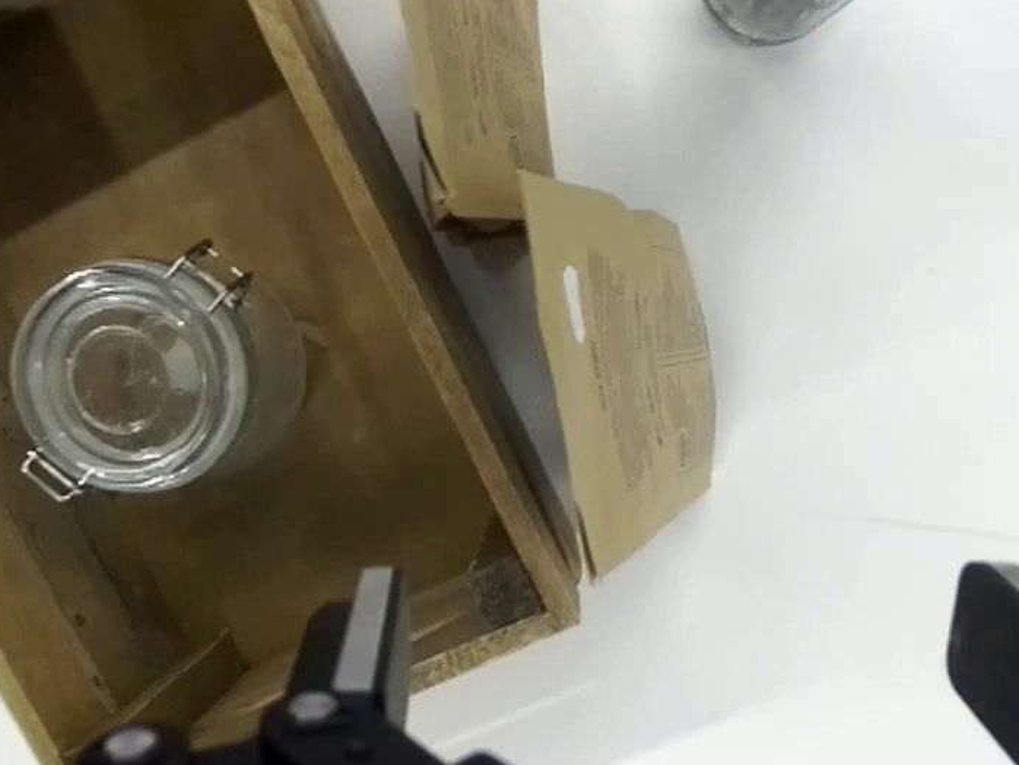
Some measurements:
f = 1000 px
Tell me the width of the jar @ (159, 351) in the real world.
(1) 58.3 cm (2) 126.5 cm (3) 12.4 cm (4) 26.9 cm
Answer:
3
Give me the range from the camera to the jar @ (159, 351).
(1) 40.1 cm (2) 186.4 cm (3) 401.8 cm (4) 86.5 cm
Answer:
1
